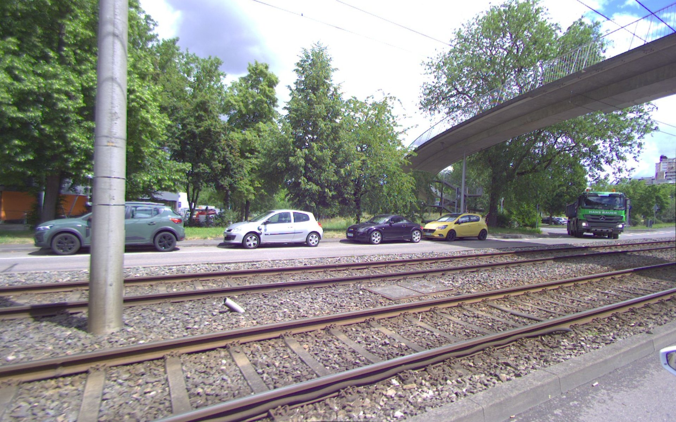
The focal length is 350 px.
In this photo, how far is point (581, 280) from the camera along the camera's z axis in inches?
327

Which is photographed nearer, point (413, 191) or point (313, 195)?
point (313, 195)

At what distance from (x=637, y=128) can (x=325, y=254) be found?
24.6m

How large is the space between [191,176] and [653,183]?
70048 mm

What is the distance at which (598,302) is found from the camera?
6.50 meters

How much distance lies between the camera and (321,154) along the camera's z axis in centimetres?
1757

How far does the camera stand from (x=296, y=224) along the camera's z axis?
13.9 metres

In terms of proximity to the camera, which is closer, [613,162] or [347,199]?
[347,199]

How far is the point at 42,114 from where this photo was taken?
11.6 metres

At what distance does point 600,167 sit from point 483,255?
1978 centimetres

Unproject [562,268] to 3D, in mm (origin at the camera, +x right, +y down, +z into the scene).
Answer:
(6064, 1434, 9466)

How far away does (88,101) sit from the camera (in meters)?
4.11

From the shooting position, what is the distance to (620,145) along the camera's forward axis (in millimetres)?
25040

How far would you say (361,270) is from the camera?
879cm

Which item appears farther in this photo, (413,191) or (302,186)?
(413,191)

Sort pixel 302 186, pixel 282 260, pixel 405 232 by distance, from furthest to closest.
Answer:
1. pixel 302 186
2. pixel 405 232
3. pixel 282 260

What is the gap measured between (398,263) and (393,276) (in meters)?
2.07

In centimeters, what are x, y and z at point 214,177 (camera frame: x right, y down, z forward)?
(-970, -264, 2669)

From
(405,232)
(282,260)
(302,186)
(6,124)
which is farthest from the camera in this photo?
(302,186)

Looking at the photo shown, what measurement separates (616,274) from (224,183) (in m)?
23.6

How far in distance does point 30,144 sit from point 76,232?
14.3 feet

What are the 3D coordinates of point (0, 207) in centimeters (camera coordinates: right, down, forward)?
(-3546, -62, 3614)

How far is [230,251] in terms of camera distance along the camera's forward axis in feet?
36.3
